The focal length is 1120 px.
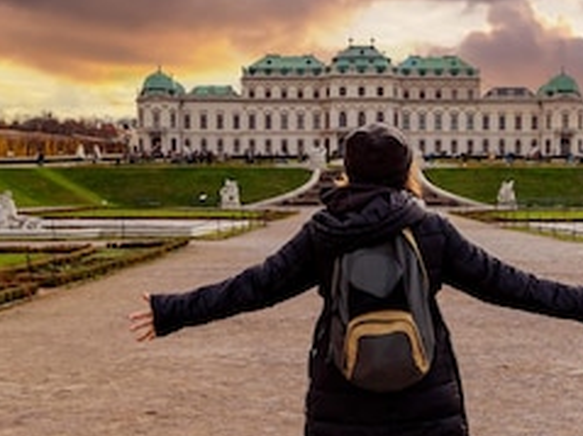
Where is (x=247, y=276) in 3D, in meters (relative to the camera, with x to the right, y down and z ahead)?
(-0.18, 0.24, 4.55)

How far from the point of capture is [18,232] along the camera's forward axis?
36.1m

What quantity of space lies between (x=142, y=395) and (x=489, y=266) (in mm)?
6665

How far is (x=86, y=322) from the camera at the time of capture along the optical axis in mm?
15667

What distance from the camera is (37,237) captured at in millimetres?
34519

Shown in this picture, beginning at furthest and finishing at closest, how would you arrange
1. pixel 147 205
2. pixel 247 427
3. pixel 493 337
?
pixel 147 205
pixel 493 337
pixel 247 427

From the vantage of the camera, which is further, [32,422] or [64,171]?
[64,171]

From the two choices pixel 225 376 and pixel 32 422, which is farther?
pixel 225 376

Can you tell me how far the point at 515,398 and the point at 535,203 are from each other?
54246 millimetres

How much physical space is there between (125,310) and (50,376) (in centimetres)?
518

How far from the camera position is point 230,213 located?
52.8 metres

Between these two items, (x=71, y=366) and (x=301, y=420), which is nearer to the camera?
(x=301, y=420)

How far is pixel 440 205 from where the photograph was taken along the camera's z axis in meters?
65.0

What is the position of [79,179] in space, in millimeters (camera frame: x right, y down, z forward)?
(-13318, -2402, 71682)

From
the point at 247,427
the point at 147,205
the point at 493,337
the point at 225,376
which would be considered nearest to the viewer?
the point at 247,427

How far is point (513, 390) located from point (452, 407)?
6585mm

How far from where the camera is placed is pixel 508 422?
9252 millimetres

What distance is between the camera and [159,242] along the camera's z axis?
31.0m

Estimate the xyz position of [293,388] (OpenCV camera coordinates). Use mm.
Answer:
(26, 1661, 10781)

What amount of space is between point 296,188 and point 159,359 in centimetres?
6065

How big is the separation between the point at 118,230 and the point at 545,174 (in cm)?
4334

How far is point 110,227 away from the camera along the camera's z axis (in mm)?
39870

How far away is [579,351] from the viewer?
1293cm
